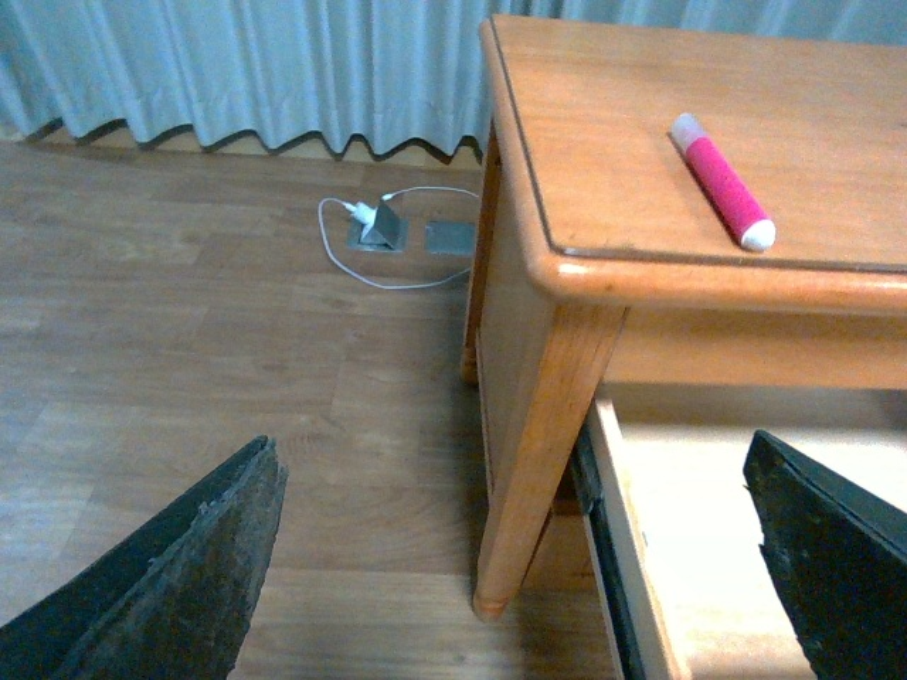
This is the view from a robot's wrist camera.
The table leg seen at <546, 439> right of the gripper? yes
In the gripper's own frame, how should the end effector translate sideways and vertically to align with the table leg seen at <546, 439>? 51 millimeters right, 169 millimeters down.
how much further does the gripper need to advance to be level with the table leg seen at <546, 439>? 210 millimeters forward.
